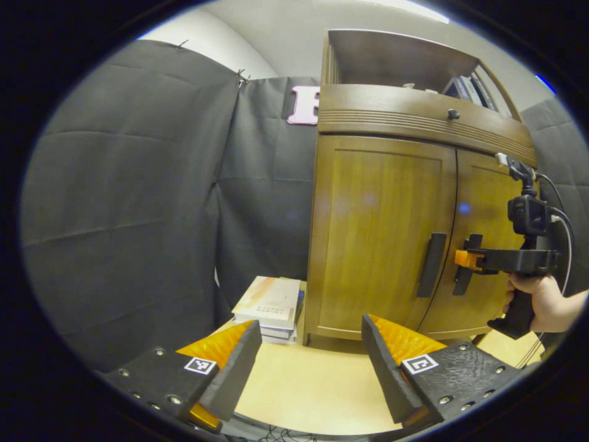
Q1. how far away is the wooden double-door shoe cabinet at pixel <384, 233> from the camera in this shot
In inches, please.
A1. 14 inches

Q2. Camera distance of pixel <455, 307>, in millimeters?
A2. 304 millimeters

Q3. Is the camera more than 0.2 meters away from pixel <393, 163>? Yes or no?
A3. yes

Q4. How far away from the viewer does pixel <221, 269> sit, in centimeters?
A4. 106 centimeters

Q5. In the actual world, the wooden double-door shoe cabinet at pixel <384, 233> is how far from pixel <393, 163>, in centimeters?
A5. 16 centimeters

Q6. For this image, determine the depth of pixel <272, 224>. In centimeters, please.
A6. 101 centimeters

